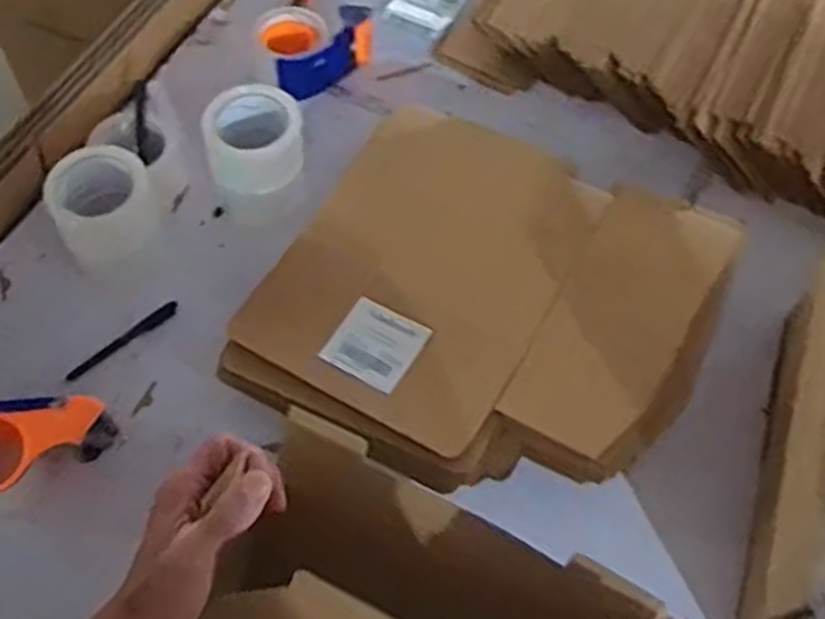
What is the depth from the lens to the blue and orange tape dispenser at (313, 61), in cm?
107.6
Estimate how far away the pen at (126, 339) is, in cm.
91.3
